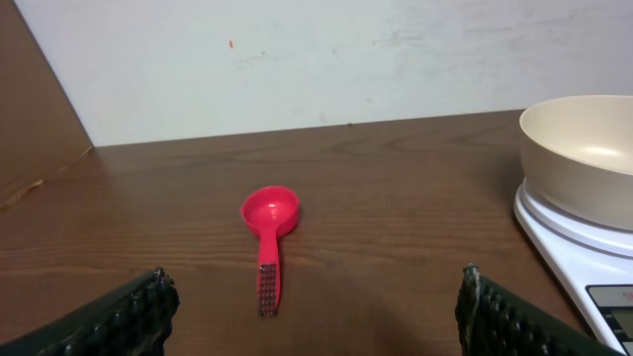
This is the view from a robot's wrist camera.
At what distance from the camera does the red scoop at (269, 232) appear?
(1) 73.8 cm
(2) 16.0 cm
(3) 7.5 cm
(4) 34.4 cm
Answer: (4)
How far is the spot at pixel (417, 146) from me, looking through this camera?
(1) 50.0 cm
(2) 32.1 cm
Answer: (1)
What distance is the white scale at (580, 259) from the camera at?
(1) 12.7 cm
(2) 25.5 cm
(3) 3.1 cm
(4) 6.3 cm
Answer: (2)
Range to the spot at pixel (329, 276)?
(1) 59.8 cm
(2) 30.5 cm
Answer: (2)
